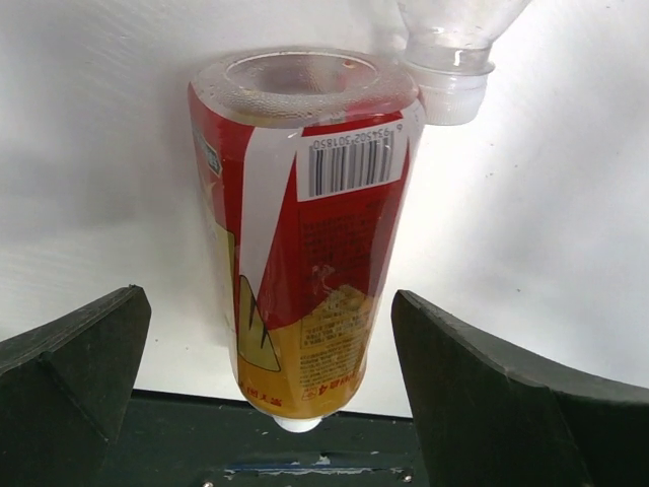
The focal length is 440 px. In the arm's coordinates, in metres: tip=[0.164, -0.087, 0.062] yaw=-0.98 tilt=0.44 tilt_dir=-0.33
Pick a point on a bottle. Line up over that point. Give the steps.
Bottle: at (456, 27)
Spot straight below the gripper: (267, 297)
Gap right in the picture ~ 0.071 m
Gap up in the picture ~ 0.076 m
Picture right, in the arm's axes = (cos(yaw), sin(yaw)) = (cos(-0.98), sin(-0.98)) = (0.557, -0.830)
Picture up, in the arm's axes = (-sin(yaw), cos(yaw)) = (0.830, 0.557)
Move = gap right * picture right + gap up * picture up = 0.071 * (0.557, -0.830) + 0.076 * (0.830, 0.557) = (0.103, -0.017) m
Goal = tip + move = (0.164, -0.087) + (0.103, -0.017) = (0.267, -0.104) m
Length of the move = sqrt(0.103**2 + (-0.017)**2) = 0.104 m
Lined up already (within 0.02 m)? 0.104 >= 0.02, so no
